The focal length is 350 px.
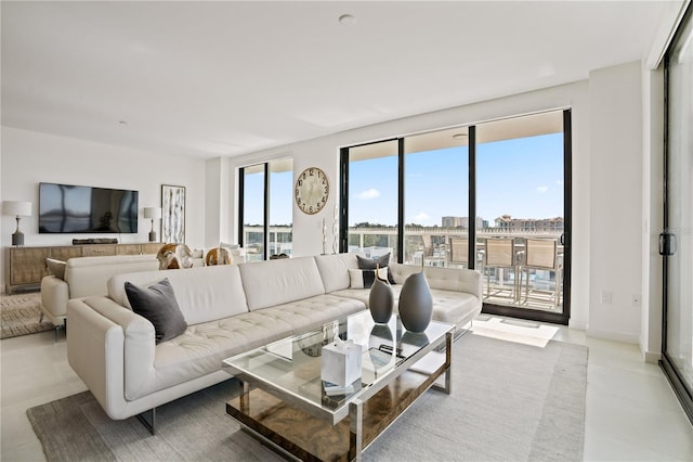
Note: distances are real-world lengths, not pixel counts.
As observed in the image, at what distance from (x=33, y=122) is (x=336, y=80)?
185 inches

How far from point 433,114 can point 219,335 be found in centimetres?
390

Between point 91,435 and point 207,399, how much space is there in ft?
1.90

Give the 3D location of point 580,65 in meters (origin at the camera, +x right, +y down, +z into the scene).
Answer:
(2.25, -1.59, 3.32)

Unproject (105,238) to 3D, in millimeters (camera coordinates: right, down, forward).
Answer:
(-4491, 131, 6449)

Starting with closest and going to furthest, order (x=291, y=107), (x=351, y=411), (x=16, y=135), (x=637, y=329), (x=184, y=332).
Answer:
(x=351, y=411) < (x=184, y=332) < (x=637, y=329) < (x=291, y=107) < (x=16, y=135)

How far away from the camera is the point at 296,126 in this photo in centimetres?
534

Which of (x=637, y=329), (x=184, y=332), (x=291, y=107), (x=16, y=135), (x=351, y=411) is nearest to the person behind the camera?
(x=351, y=411)

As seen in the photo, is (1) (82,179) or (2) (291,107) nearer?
(2) (291,107)

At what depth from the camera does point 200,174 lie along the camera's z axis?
7.91 m

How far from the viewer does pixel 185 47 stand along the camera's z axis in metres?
2.98

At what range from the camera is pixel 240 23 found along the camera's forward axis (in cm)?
264

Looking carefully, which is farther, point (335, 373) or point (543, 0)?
point (543, 0)

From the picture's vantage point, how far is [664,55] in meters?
2.71

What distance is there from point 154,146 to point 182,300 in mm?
5381

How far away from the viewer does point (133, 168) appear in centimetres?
681

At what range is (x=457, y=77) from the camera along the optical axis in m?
3.56

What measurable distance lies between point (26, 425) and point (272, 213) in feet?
17.9

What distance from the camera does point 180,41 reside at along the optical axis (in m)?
2.89

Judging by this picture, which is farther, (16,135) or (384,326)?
(16,135)

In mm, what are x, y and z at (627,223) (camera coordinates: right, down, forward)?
(2644, -66, 3256)

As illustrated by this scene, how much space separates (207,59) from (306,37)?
3.36 feet

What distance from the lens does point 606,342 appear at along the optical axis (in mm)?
3258
